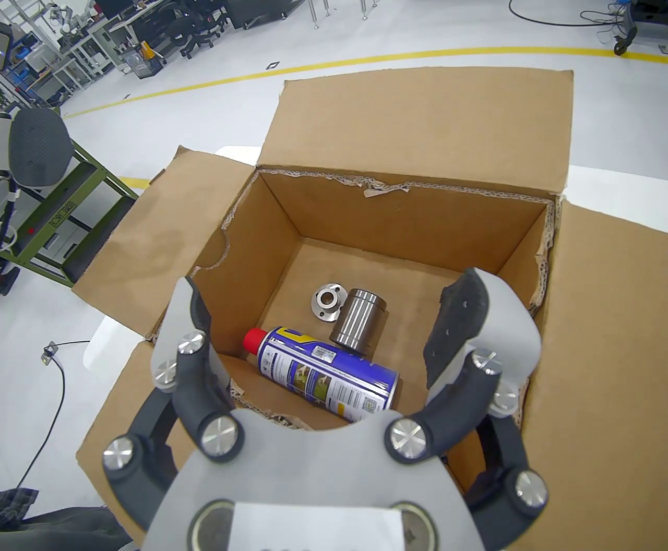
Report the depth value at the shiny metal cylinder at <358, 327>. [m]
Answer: About 0.291m
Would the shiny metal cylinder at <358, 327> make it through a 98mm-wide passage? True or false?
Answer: True
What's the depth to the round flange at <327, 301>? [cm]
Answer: About 36.1cm
